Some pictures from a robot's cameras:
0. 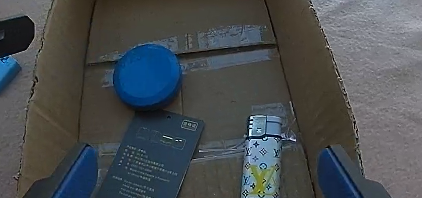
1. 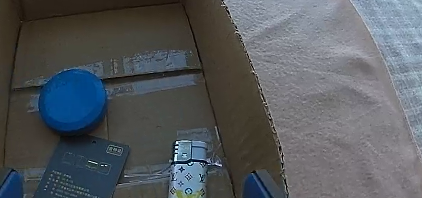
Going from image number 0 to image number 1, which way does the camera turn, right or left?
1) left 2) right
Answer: 2
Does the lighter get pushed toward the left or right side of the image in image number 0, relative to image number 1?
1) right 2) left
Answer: 1
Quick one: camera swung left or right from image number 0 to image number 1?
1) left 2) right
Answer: 2
